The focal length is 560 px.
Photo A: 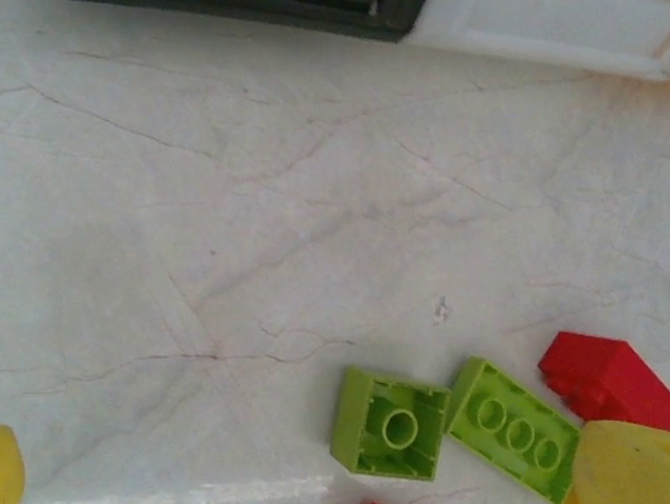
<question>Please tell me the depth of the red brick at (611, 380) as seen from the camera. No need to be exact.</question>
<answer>around 21 centimetres</answer>
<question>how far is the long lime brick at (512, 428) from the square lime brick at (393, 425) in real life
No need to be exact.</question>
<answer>around 6 centimetres</answer>
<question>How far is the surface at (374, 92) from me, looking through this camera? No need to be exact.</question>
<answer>around 21 centimetres</answer>
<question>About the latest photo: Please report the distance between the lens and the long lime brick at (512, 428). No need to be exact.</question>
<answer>around 22 centimetres</answer>
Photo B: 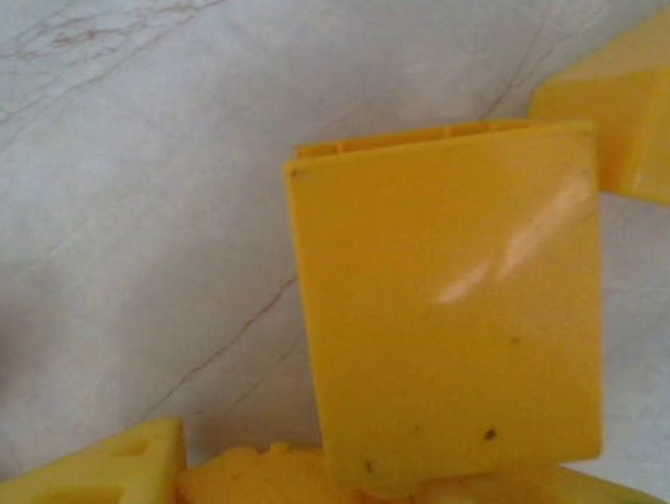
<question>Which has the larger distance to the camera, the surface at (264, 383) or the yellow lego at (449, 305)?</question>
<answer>the surface at (264, 383)</answer>
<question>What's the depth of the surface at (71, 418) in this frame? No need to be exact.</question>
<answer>around 9 centimetres</answer>
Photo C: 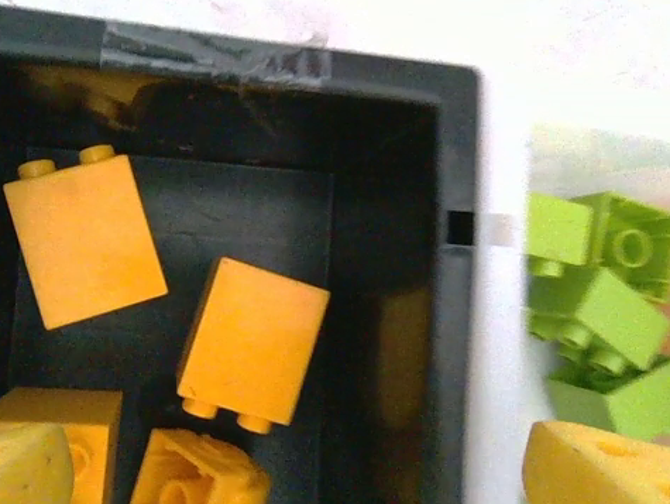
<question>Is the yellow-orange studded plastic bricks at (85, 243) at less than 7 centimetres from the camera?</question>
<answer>no</answer>
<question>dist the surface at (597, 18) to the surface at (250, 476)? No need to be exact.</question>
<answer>around 21 centimetres</answer>
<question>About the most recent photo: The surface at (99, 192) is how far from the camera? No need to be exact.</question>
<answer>around 14 centimetres</answer>
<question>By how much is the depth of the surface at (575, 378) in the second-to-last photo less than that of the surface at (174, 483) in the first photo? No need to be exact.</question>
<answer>11 centimetres</answer>
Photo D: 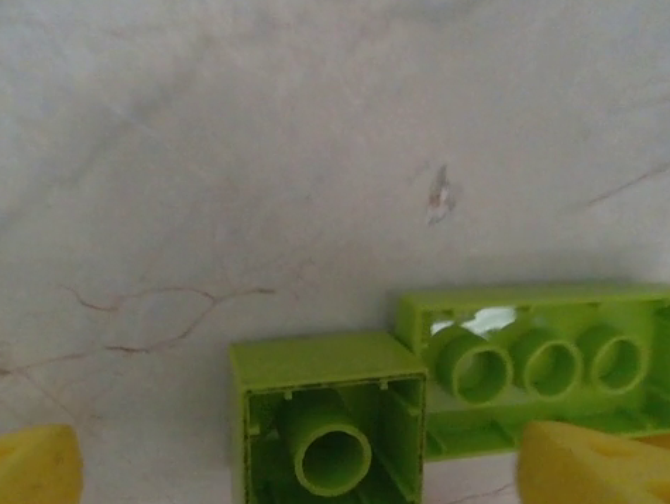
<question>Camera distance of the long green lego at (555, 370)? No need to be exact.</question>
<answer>around 12 centimetres</answer>
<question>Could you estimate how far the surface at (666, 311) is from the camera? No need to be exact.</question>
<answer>around 12 centimetres</answer>
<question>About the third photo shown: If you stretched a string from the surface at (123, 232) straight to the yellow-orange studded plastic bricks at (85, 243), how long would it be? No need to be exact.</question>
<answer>around 1 centimetre</answer>
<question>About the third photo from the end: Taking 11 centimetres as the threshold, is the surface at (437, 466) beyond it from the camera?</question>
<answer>no</answer>
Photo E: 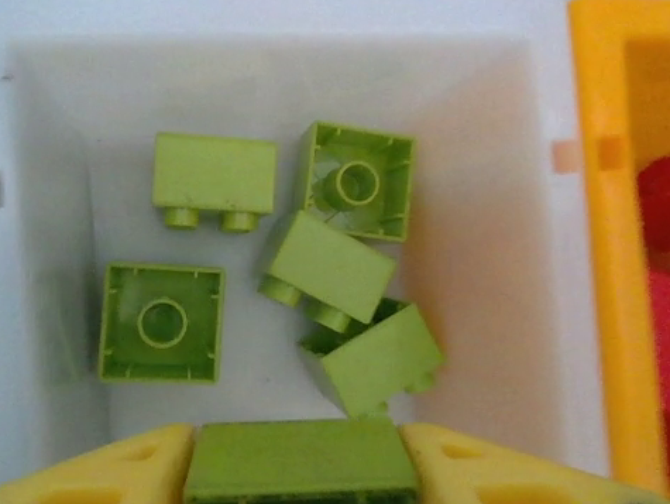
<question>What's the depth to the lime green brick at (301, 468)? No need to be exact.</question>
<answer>around 8 centimetres</answer>
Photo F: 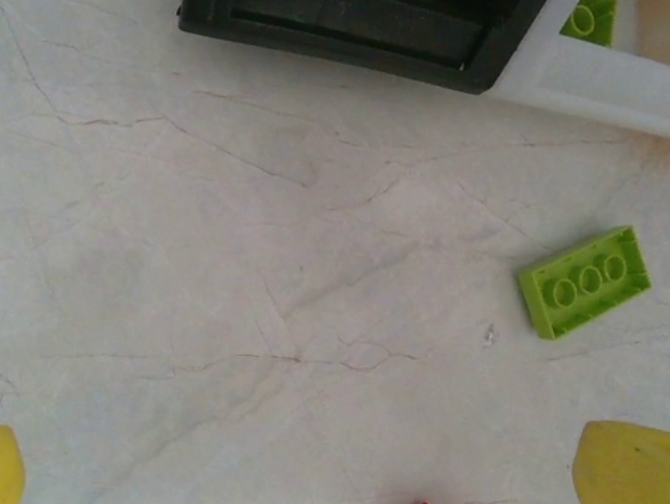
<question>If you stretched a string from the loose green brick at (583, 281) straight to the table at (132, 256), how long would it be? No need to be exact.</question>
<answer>around 20 centimetres</answer>
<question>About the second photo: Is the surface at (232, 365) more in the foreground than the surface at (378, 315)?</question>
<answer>no</answer>
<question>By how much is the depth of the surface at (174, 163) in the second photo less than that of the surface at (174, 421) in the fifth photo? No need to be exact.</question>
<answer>8 centimetres</answer>
